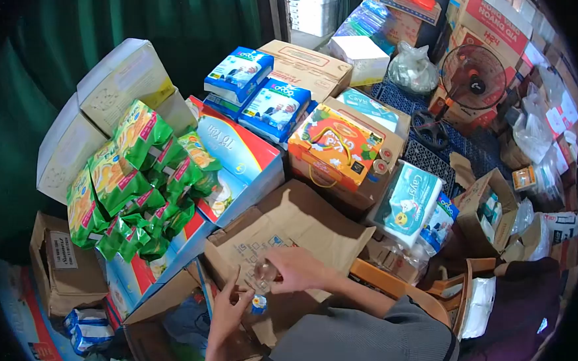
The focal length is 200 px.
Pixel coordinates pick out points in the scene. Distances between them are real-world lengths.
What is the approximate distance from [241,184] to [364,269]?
1.392 feet

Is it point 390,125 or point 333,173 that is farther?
point 390,125

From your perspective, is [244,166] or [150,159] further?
[244,166]

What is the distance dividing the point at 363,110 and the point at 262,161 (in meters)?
0.503

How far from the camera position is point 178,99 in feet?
1.681

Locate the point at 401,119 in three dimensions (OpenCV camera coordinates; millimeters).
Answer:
(593, -320, 909)

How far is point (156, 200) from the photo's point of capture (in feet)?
1.186

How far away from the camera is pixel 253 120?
2.135ft

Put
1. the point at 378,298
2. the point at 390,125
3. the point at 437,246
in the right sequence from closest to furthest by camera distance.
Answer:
the point at 378,298 < the point at 437,246 < the point at 390,125

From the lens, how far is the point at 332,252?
1.953ft

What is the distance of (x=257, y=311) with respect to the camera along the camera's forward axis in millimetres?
395

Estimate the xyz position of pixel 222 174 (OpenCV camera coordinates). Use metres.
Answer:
(-0.199, -0.017, 0.585)

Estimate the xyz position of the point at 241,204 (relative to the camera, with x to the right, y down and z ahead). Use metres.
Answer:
(-0.140, 0.072, 0.588)

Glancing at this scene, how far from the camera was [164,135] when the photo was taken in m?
0.308

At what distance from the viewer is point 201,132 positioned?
65.9cm

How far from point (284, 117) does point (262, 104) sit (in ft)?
0.316

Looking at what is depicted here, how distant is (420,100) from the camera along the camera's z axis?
1.443 metres

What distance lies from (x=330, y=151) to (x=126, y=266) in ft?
2.529

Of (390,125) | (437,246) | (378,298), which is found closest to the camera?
(378,298)

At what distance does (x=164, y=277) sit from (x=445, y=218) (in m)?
1.003

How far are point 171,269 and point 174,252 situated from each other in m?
0.065

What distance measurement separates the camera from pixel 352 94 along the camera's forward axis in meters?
0.849

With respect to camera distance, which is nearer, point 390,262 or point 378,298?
point 378,298
